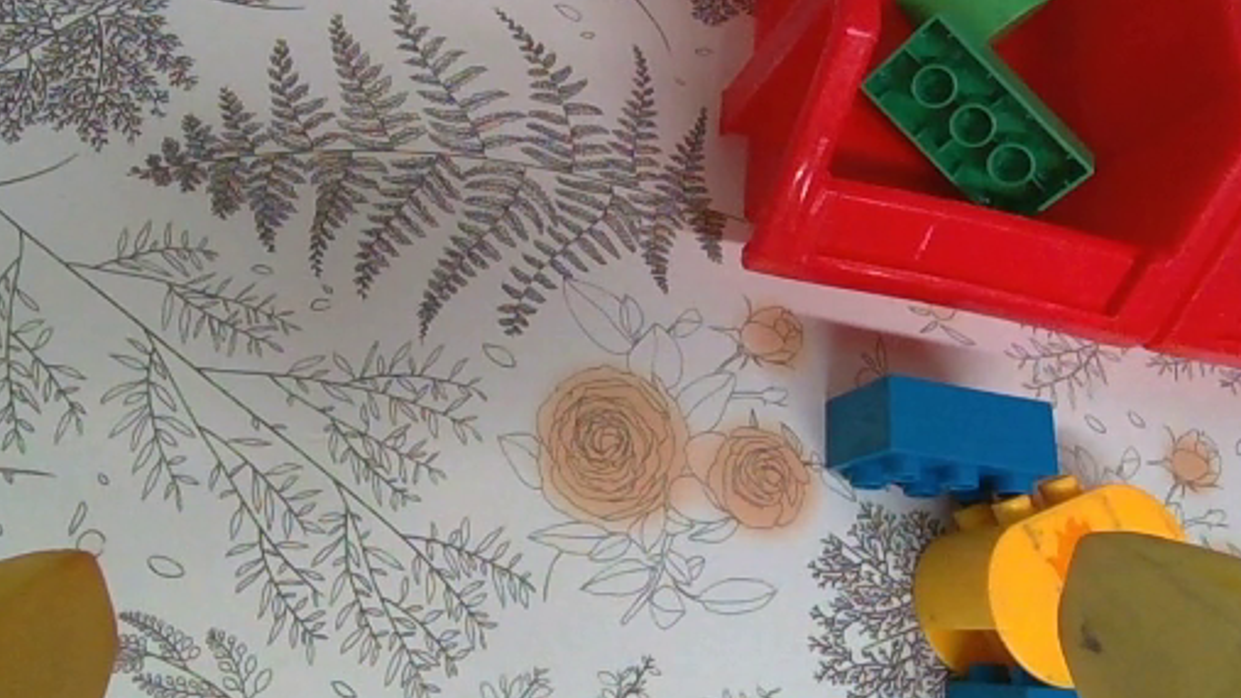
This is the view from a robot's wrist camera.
Please say whether the blue lego @ <931, 437> is narrow enough for gripper fingers that open to 5.2 centimeters. (yes/no) Yes.
The camera is staying still. Which way should the blue lego @ <931, 437> move so it's centred from side to side in the photo? Left.
